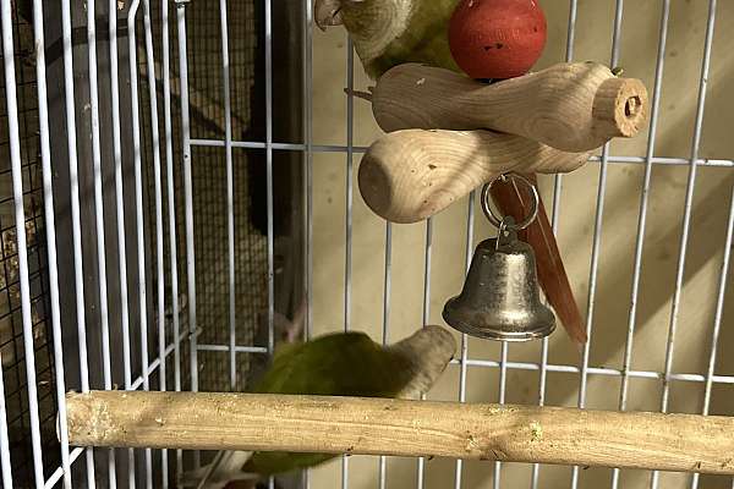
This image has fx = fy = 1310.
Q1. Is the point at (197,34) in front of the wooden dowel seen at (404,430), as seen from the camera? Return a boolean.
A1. false

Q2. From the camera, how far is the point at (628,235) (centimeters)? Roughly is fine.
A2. I'd say 64 cm.

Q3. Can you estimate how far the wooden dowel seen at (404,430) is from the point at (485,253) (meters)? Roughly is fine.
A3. 0.07 m

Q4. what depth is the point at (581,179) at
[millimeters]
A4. It's roughly 630 mm from the lens.

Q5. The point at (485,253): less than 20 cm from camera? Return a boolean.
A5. false

